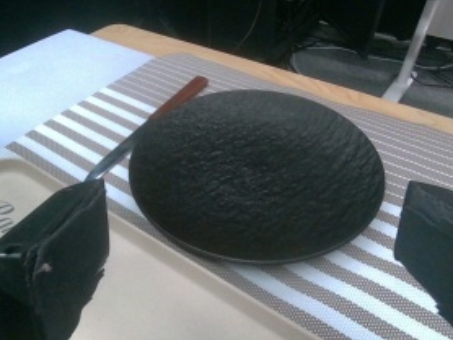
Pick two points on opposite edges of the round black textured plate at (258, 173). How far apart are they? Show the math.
Real size ≈ 20.1 cm
Edges: (131, 177), (383, 177)
Apparent size = 383 - 131 = 252 px
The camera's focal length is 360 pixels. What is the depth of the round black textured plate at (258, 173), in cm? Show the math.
Depth = focal length · real size / apparent size = 360 · 20.1 / 252 = 28.7 cm
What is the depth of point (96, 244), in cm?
8.1
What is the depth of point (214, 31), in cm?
150.8
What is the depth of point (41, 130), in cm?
36.8
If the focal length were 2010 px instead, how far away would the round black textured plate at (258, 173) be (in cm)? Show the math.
Depth = focal length · real size / apparent size = 2010 · 20.1 / 252 = 160.3 cm
